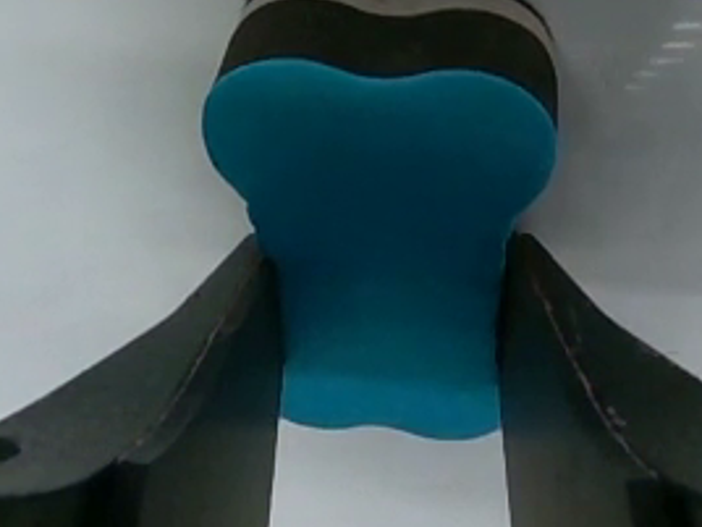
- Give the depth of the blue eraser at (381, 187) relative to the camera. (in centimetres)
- 12.7 centimetres or so.
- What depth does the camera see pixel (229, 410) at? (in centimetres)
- I'd say 10.0 centimetres.
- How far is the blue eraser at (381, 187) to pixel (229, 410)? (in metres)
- The distance is about 0.039 metres.
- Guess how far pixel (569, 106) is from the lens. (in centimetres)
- Approximately 13.7 centimetres.
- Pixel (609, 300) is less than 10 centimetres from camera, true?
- nope
